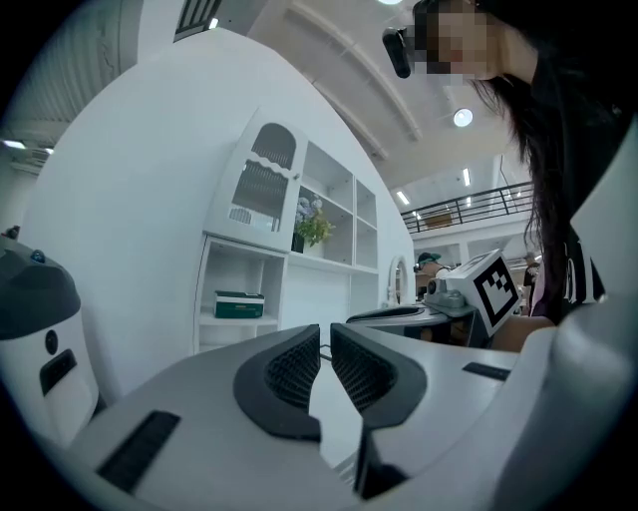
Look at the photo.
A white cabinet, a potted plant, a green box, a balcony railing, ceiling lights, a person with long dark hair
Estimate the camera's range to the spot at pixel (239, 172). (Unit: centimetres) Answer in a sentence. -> In camera coordinates, the spot at pixel (239, 172) has a depth of 45.4 centimetres.
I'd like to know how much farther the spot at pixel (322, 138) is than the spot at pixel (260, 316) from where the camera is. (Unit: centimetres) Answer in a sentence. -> Relative to the camera, the spot at pixel (322, 138) is deeper than the spot at pixel (260, 316) by 64.7 centimetres.
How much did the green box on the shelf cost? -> I can't tell the price of the green box from the photo.
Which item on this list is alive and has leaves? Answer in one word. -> Plant
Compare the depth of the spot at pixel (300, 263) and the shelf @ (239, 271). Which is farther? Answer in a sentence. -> Of the spot at pixel (300, 263) and the shelf @ (239, 271), the one sitting further away is the spot at pixel (300, 263).
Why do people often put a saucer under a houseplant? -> A saucer catches the extra water that drains out, so it doesn't wet the furniture or floor.
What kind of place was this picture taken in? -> It's a bright indoor space with white walls, a high ceiling and an upper level behind a railing.
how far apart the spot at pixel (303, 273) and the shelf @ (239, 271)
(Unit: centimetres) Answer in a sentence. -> A string stretched from the spot at pixel (303, 273) to the shelf @ (239, 271) would measure 36.4 centimetres.
